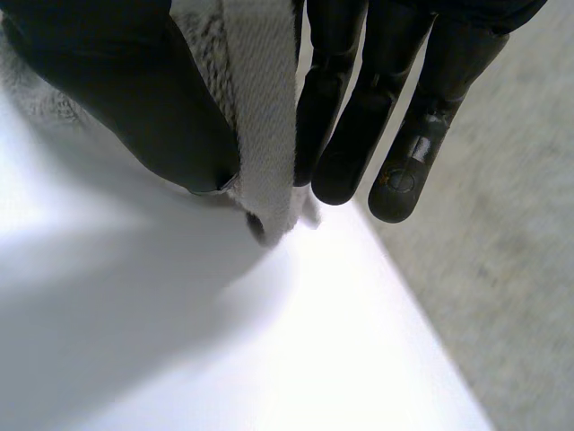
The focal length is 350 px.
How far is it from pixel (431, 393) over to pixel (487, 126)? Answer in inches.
14
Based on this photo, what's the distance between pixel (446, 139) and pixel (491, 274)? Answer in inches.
8
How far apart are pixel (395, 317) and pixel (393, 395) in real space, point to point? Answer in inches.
5
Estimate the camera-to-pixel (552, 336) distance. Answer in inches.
18
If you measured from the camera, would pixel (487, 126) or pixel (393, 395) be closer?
pixel (393, 395)
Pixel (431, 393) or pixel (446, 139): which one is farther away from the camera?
pixel (446, 139)
